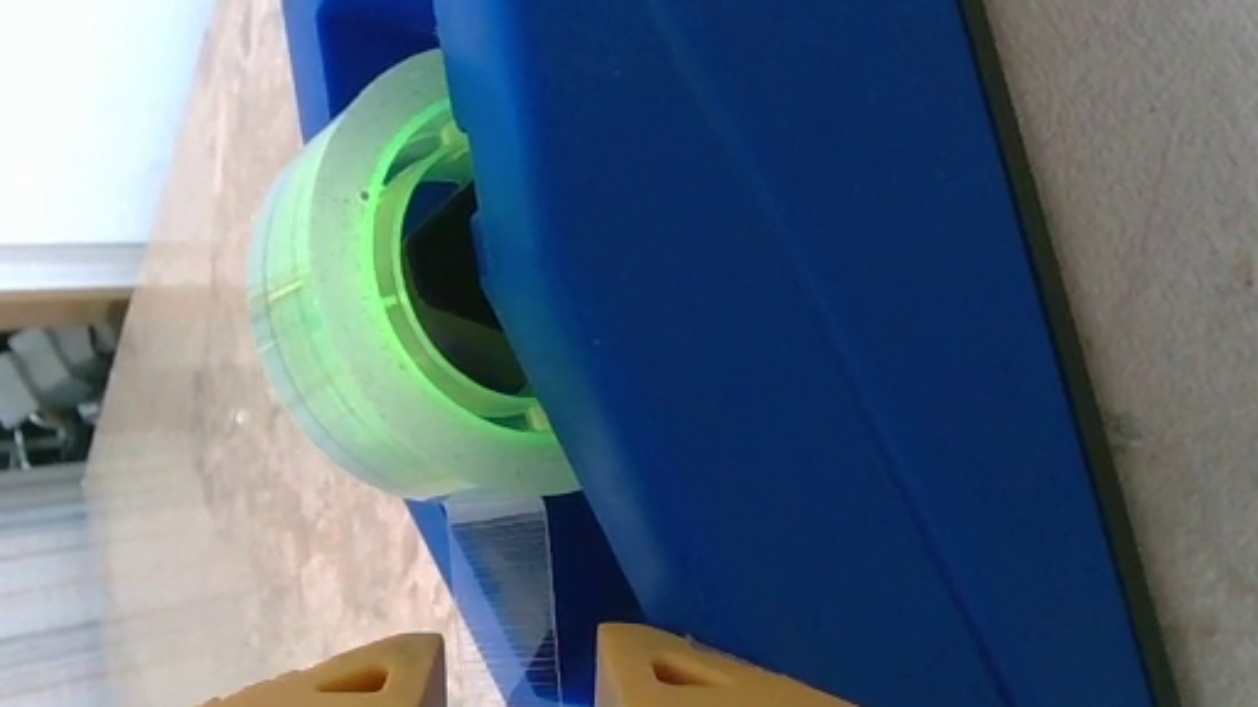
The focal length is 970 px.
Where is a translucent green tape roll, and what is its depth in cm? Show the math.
Pixel: (369, 367)
Edge pixels: (327, 131), (442, 494)
Span in pixels = √((442 − 327)² + (494 − 131)²) = 381 px
True span ≈ 3.6 cm
Distance from the camera = focal length × true span / span in pixels = 970 × 3.6 / 381 = 9.2 cm
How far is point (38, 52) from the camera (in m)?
0.521
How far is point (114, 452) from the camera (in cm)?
72.2
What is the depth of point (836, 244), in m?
0.092
